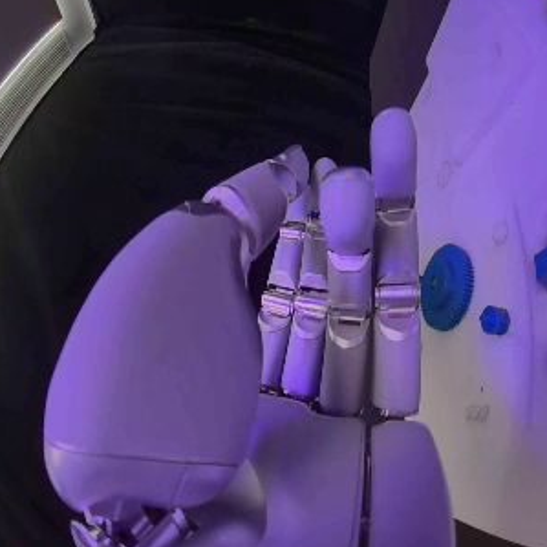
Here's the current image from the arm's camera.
* **distance camera to point column 59, row 183 (cm):** 76.7
* **distance camera to the blue gear near column 447, row 288 (cm):** 17.9
* **point column 311, row 21 depth (cm):** 93.1
* **farthest of point column 246, row 35 and point column 429, row 180:** point column 246, row 35
* **farther item, point column 207, row 85 vs point column 152, row 35:** point column 152, row 35
* **sensor-to-point column 17, row 374 distance (cm):** 52.8
